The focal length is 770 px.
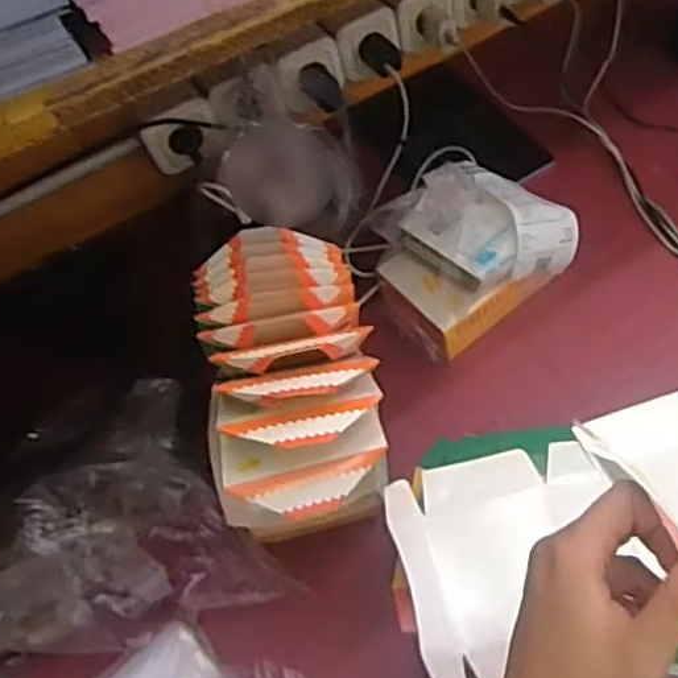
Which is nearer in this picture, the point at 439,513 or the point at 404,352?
the point at 439,513

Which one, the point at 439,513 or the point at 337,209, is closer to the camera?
the point at 439,513

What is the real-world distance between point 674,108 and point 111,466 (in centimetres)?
76.0

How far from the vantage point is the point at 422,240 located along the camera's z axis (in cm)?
74.8

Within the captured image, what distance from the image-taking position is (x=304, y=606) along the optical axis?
2.239 ft

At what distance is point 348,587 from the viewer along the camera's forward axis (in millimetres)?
678

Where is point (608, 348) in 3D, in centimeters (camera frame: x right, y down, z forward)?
(27.9, 0.9, 75.8)

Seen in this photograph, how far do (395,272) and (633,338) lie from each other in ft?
0.837

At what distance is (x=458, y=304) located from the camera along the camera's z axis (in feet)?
2.450

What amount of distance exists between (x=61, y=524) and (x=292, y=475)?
279 millimetres

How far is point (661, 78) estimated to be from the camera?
36.94 inches

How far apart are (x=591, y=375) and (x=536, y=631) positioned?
1.597ft

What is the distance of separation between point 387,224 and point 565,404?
24.9 cm

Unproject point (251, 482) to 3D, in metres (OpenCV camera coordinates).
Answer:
(-0.052, 0.091, 0.535)

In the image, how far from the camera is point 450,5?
93.3 cm

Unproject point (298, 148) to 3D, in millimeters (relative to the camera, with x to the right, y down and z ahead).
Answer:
(-37, -199, 792)

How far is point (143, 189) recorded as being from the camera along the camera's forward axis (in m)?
0.952

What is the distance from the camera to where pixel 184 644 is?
0.673 m

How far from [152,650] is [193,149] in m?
0.515

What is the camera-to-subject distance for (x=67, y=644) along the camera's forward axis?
69.6 cm
